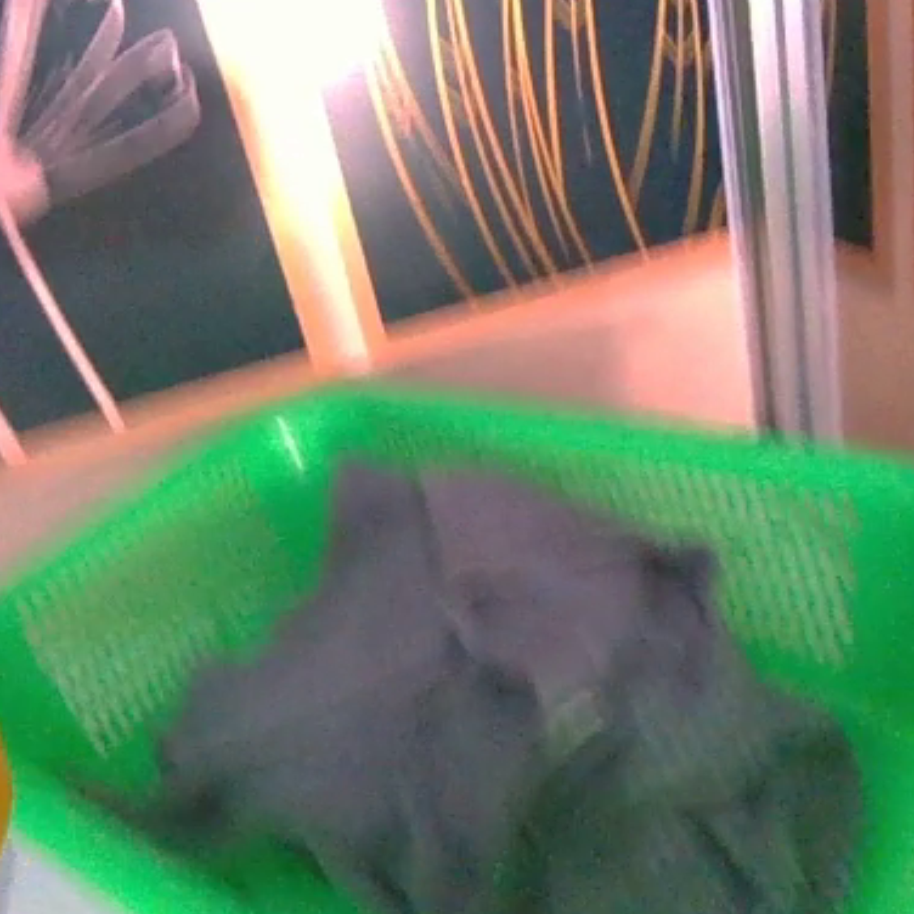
| gripper advance to level with the grey cloth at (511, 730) | 6.5 in |
| the grey cloth offset from gripper (L/R) | right: 0.6 in |
